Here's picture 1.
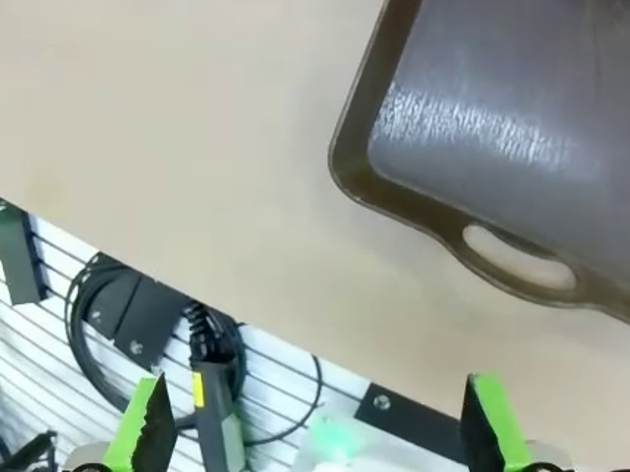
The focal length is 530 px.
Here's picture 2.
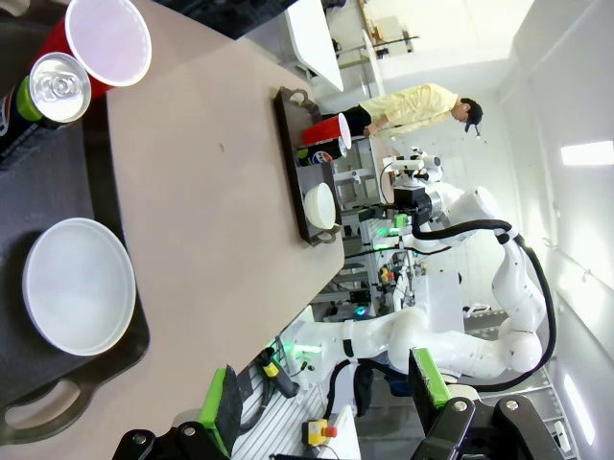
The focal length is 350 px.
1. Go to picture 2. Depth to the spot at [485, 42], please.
135.4 in
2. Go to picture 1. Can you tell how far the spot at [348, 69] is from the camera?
14.0 in
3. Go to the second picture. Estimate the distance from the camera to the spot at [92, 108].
12.4 in
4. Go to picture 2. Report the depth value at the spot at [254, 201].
26.9 in
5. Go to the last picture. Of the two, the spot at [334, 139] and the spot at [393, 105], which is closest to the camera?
the spot at [334, 139]
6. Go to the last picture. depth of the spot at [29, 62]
9.6 in
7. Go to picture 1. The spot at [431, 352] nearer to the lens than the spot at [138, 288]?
yes
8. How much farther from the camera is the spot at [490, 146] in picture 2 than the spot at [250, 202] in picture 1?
146.1 in
